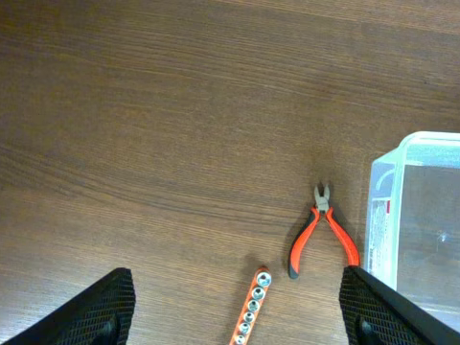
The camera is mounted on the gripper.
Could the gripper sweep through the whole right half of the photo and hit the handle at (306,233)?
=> Yes.
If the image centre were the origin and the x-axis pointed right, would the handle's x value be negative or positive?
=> Positive.
